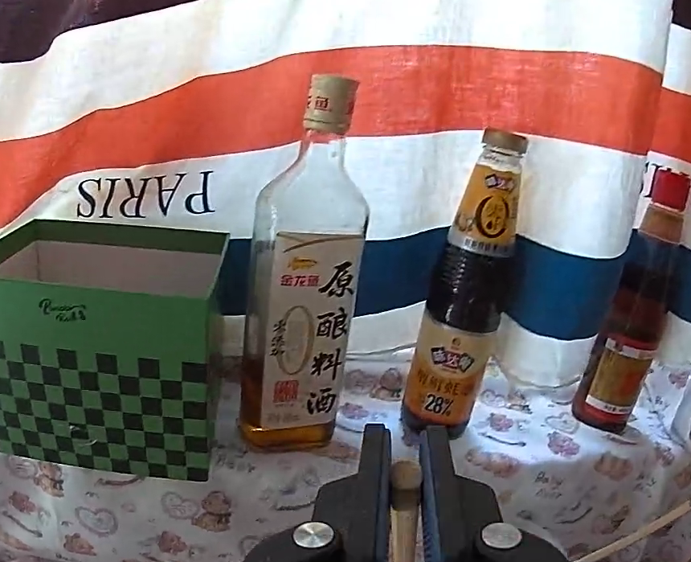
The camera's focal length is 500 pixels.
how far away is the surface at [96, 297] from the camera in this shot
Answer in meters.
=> The camera is 0.25m from the surface at [96, 297].
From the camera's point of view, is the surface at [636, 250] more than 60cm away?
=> no
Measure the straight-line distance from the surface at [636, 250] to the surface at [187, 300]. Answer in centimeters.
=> ~38cm
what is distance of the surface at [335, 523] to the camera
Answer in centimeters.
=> Looks like 8cm.
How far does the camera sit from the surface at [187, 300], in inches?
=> 10in from the camera.
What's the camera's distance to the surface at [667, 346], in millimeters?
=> It's roughly 398mm from the lens.
